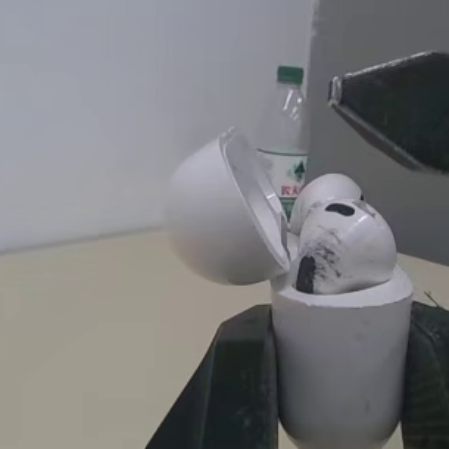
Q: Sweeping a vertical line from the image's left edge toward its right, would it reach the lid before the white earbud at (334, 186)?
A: yes
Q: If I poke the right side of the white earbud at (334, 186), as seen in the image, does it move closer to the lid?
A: yes
